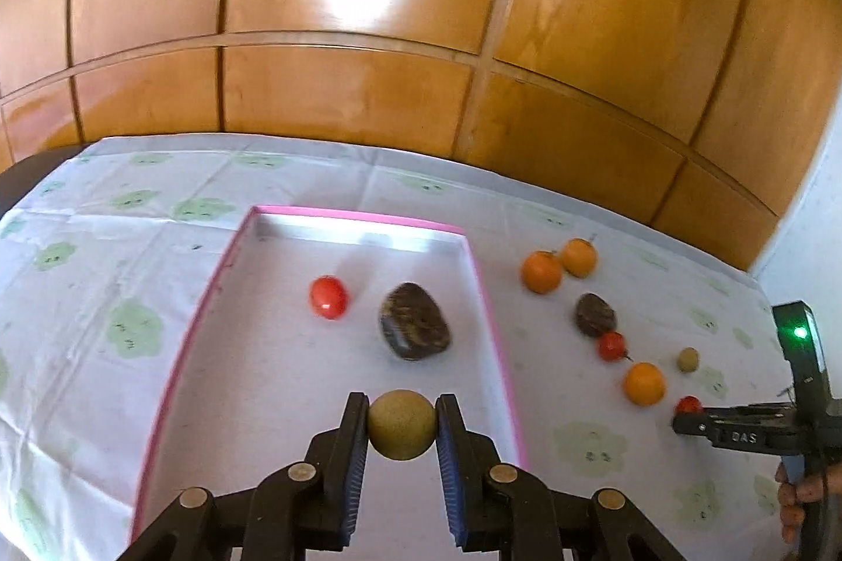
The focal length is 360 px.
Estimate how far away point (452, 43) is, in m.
0.376
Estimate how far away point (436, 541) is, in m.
0.157
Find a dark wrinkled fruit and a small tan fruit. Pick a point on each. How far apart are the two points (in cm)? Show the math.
Dark wrinkled fruit: pixel (413, 327), depth ~ 21.6 cm
Small tan fruit: pixel (401, 417), depth ~ 10.2 cm
Gap across the image ~ 2.2 cm
Depth gap = 21.6 - 10.2 = 11.4 cm
Straight-line distance = sqrt(gap across the image**2 + depth gap**2) = sqrt(2.2**2 + 11.4**2) = 11.6 cm
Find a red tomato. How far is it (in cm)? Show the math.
Position in the image: (326, 293)
Edge pixels: (328, 276), (328, 318)
Apparent size = 318 - 276 = 42 px
True size ~ 2.9 cm
Depth = focal length * true size / apparent size = 360 * 2.9 / 42 = 24.9 cm
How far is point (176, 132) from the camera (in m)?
0.473
